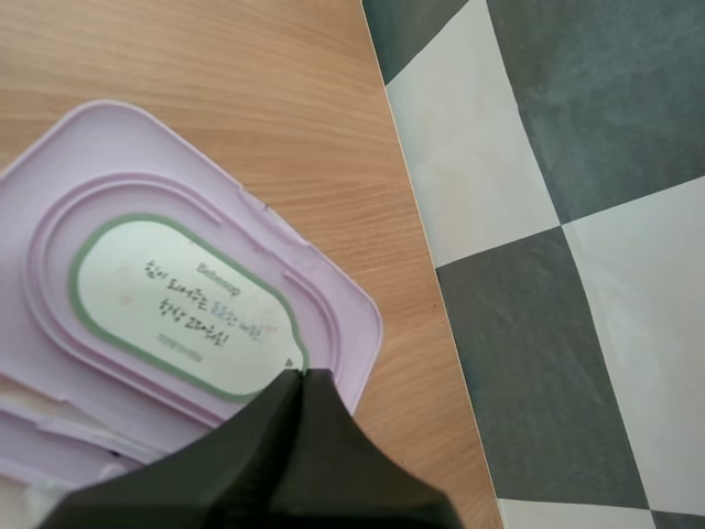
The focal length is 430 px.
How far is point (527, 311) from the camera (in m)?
0.25
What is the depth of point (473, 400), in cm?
27.5
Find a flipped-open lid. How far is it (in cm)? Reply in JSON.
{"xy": [176, 308], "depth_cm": 17.7}
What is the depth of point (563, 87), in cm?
23.1
